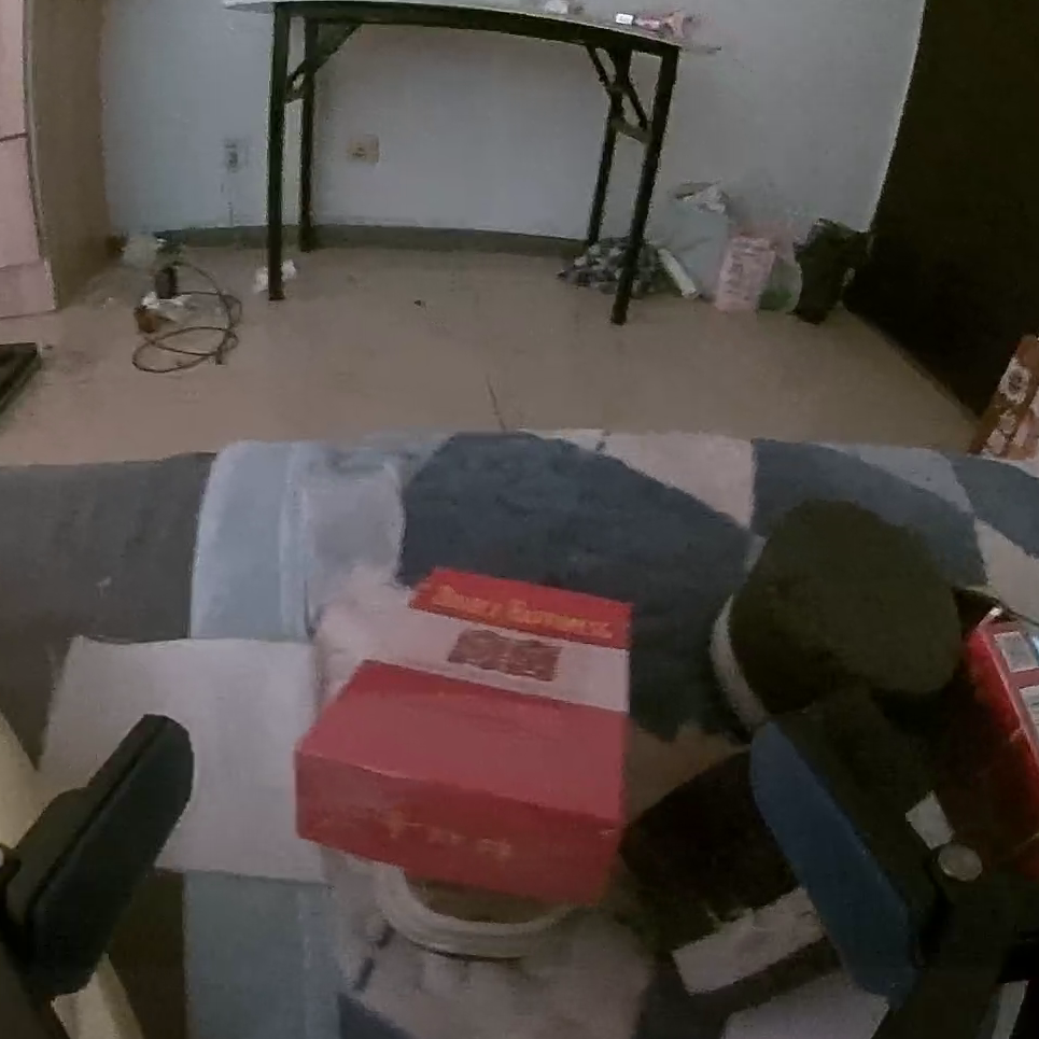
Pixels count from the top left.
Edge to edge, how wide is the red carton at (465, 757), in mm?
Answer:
47 mm
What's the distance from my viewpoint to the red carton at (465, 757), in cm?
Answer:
9.5 cm
